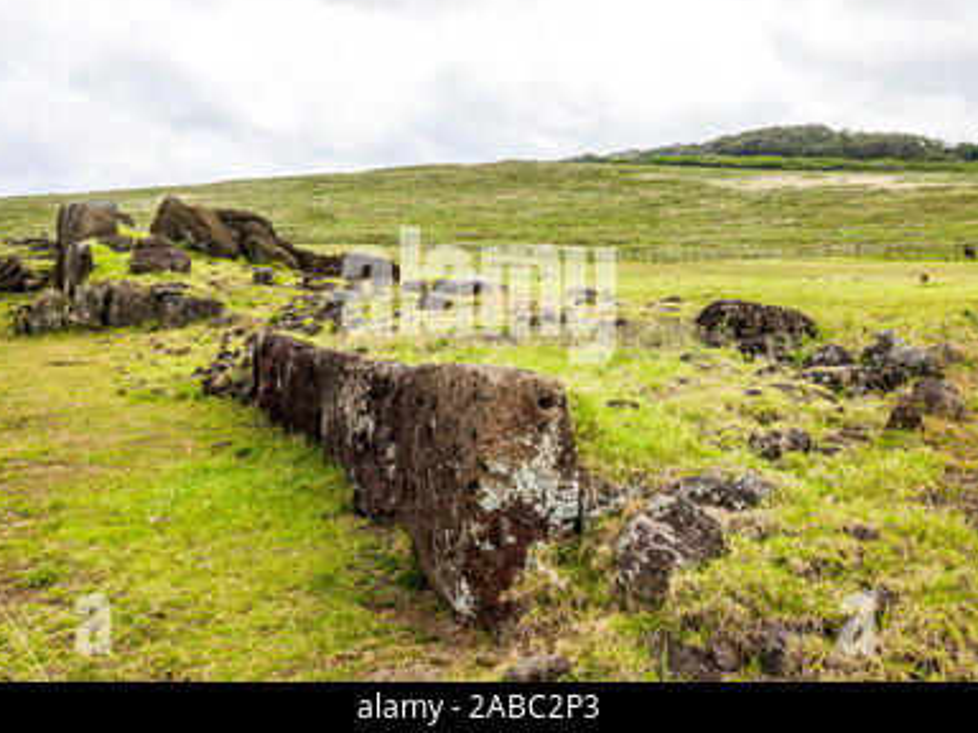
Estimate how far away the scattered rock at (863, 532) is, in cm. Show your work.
Edge pixels: (843, 527), (878, 537)
Real size ≈ 39.6 cm
Size in the image = sqrt((878 - 843)^2 + (537 - 527)^2) = 36 px
Focal length ≈ 680 px
Distance = focal length * real size / size in the image = 680 * 39.6 / 36 = 748.0 cm
